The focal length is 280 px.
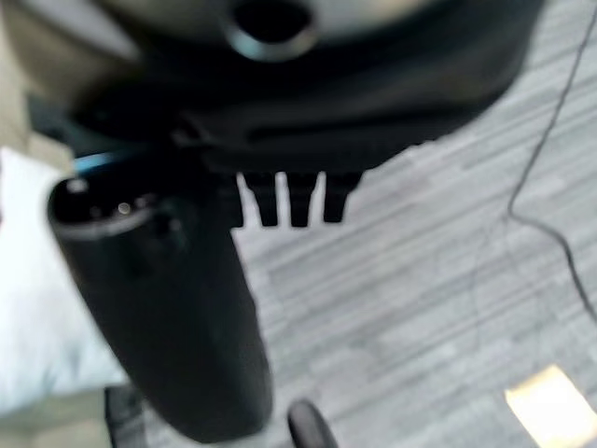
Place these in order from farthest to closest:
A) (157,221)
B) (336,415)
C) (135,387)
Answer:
(336,415), (135,387), (157,221)

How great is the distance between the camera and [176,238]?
0.065 metres

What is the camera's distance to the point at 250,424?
0.110m

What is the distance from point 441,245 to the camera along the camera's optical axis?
0.660m

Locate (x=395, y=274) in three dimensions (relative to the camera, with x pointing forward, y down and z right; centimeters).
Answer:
(64.8, 9.6, 22.2)

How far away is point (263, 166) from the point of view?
0.072 metres

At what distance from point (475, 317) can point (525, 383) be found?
0.439 feet

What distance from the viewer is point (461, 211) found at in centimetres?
69.0

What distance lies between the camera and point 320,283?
666mm

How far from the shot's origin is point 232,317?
86mm

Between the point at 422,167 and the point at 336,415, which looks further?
the point at 422,167

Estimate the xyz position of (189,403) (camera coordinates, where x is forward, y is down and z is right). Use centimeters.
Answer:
(9.2, 5.5, -3.5)

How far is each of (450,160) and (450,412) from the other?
0.589 metres

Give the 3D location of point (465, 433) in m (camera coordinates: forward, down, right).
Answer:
(0.508, 0.361, 0.300)

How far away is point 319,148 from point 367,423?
0.616 metres

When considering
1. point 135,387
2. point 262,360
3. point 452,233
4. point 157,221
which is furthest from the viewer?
point 452,233

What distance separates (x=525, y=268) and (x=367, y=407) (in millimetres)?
446

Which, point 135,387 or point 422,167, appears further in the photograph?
point 422,167

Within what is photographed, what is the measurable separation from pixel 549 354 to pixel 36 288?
2.817 feet

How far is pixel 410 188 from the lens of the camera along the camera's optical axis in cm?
74.1

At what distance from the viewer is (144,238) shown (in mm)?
61

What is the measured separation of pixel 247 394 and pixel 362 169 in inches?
3.41

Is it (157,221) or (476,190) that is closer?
(157,221)
